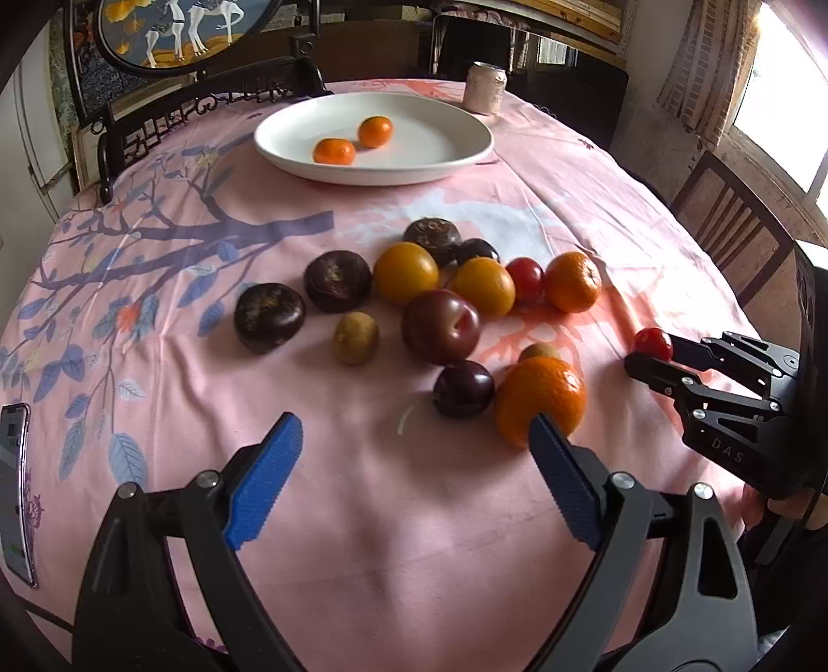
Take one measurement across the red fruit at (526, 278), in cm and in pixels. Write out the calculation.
Physical size ≈ 2.9 cm
Opposite edges: (520, 257), (534, 301)
Size in pixels = √((534 − 520)² + (301 − 257)²) = 46 px
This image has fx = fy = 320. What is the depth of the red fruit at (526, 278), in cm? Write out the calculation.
Depth = focal length × physical size ÷ size in pixels = 320 × 2.9 ÷ 46 = 20.2 cm
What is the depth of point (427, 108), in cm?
35.4
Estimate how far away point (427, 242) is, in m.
0.200
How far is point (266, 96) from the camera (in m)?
0.383
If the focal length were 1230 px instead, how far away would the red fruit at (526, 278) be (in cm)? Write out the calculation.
Depth = focal length × physical size ÷ size in pixels = 1230 × 2.9 ÷ 46 = 77.5 cm
